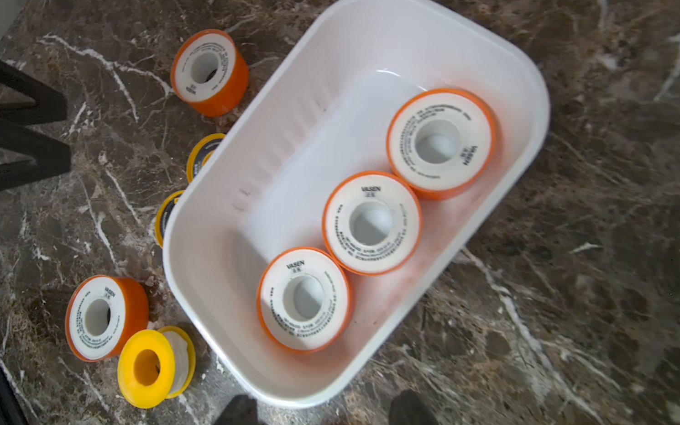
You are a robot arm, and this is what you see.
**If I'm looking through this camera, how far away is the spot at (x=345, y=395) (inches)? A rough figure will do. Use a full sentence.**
Looking through the camera, the spot at (x=345, y=395) is about 9 inches away.

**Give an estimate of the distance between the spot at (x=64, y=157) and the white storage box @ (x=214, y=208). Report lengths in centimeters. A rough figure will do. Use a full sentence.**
distance from the spot at (x=64, y=157) to the white storage box @ (x=214, y=208) is roughly 10 centimeters

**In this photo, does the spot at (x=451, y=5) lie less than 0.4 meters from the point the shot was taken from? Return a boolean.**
True

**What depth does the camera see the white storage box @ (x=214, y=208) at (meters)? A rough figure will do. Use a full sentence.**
Seen from the camera, the white storage box @ (x=214, y=208) lies at a depth of 0.24 meters.

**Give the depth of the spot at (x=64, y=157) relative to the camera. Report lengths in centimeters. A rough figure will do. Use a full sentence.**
The spot at (x=64, y=157) appears at a camera distance of 16 centimeters.

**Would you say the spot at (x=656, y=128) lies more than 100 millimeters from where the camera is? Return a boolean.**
True

